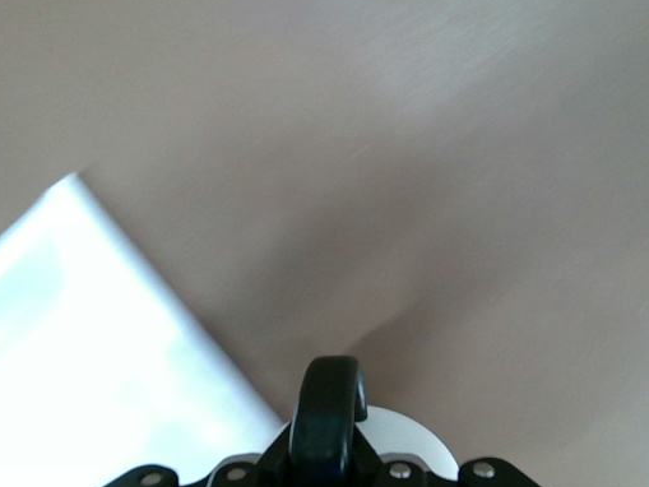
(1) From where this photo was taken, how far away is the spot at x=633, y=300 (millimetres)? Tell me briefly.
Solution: From the viewpoint of this photo, the spot at x=633, y=300 is 212 mm away.
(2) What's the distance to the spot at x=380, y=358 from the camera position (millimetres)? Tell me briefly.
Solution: Seen from the camera, the spot at x=380, y=358 lies at a depth of 230 mm.
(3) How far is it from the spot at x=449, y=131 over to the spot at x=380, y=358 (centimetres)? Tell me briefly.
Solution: Taking depth into account, the spot at x=449, y=131 and the spot at x=380, y=358 are 10.7 cm apart.
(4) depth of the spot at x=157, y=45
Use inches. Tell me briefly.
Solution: The estimated depth of the spot at x=157, y=45 from the camera is 8.3 in.
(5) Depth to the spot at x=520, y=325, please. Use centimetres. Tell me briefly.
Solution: Measured from the camera, the spot at x=520, y=325 is 22.0 cm away.
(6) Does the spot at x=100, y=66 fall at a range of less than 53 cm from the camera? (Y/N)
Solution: Y
